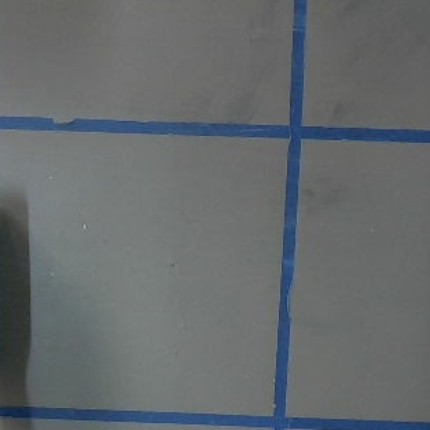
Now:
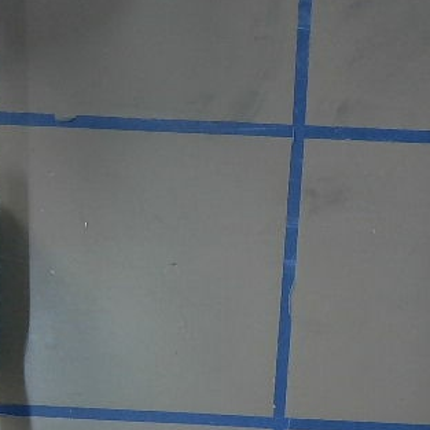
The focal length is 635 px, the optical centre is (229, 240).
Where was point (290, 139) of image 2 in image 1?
[287, 140]
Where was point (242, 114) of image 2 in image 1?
[239, 116]
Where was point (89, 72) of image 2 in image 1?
[87, 75]
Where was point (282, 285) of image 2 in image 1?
[280, 284]
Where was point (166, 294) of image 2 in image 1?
[166, 295]
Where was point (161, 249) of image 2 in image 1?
[160, 250]
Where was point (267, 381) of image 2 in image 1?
[266, 380]
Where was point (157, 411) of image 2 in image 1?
[157, 412]
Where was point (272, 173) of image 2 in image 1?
[269, 174]
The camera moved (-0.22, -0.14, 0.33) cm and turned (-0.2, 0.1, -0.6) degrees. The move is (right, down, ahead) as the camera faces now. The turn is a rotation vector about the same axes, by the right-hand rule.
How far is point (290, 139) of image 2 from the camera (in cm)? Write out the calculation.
Match in image 1: (287, 140)
Lens distortion: small
Without the rotation = (287, 140) rotated by (0.2, -0.1, 0.6) degrees = (287, 138)
Parallax in x = 287 - 290 = -3 px, too small to triangulate
Estimated depth: about 49.5 cm
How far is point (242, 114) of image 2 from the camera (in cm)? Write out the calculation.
Match in image 1: (239, 116)
Lens distortion: small
Without the rotation = (239, 116) rotated by (0.2, -0.1, 0.6) degrees = (239, 114)
Parallax in x = 239 - 242 = -3 px, too small to triangulate
Estimated depth: about 49.3 cm
